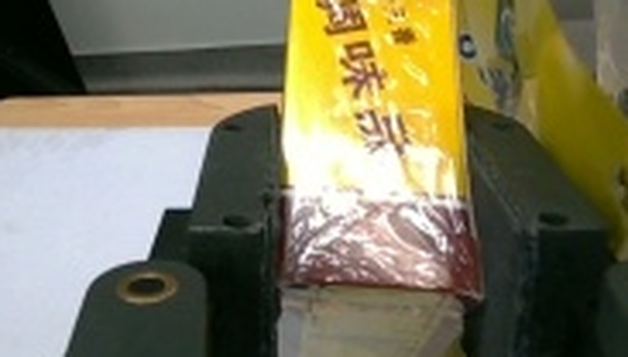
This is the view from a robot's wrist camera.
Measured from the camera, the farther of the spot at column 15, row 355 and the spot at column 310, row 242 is the spot at column 15, row 355.
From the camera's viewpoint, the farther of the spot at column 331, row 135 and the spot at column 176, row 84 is the spot at column 176, row 84.
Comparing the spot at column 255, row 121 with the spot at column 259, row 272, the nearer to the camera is the spot at column 259, row 272.
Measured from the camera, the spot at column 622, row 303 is 7 cm away.
